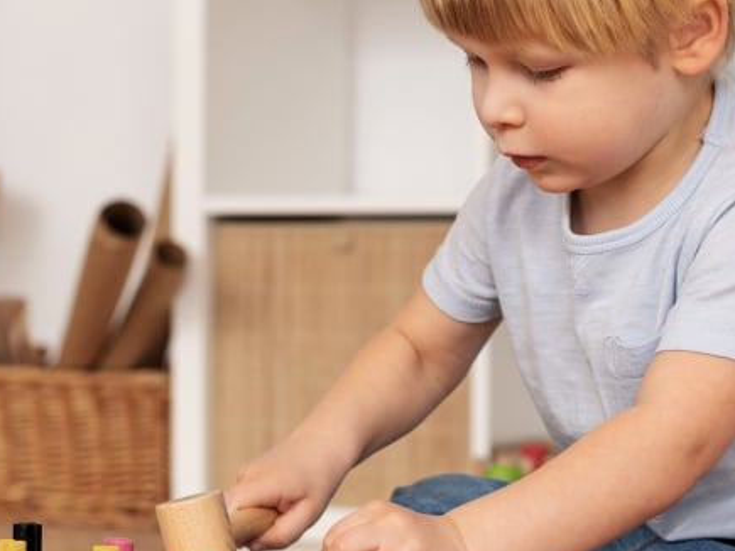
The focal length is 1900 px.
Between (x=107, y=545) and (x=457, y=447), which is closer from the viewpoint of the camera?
(x=107, y=545)

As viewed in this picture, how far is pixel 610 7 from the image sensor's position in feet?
2.83

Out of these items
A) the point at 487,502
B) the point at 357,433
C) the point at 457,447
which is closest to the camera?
the point at 487,502

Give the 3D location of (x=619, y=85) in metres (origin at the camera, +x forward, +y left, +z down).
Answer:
(0.89, -0.12, -0.09)

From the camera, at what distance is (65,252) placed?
246 cm

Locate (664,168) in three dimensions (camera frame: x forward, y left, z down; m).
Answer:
(0.95, -0.15, -0.05)

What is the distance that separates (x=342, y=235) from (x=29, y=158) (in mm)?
718

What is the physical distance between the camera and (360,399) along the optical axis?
103cm

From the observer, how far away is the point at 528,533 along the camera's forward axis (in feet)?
2.72

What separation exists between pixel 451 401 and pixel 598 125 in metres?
1.01

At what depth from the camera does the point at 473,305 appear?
1.06 m

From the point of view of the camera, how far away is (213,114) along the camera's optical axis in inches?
78.0

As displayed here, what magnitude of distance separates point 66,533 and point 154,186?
1.92ft

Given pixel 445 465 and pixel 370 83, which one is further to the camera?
pixel 370 83

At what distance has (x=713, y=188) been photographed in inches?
36.5

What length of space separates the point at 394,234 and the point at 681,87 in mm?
977

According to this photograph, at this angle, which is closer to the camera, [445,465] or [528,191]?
[528,191]

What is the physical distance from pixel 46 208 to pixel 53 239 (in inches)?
1.6

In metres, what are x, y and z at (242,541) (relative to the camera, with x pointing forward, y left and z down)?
(0.91, 0.06, 0.13)

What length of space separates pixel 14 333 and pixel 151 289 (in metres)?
0.23

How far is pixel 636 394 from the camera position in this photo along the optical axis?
3.15 feet

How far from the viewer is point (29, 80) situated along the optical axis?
2.49 metres

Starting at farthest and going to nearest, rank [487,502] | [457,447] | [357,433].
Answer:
[457,447]
[357,433]
[487,502]
